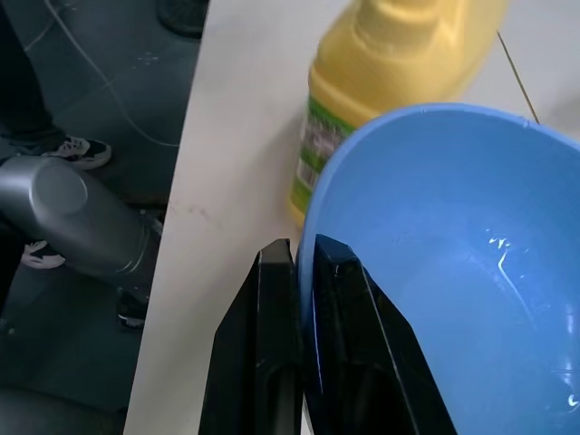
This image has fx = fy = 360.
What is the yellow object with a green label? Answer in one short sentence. It is a plastic bottle.
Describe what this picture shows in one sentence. A black gripper holds the rim of a blue bowl on a white table beside a yellow bottle, with a grey robot arm and someone's shoes visible on the left.
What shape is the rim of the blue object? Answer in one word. Round
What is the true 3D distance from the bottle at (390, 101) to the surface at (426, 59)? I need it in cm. around 2.0 centimeters
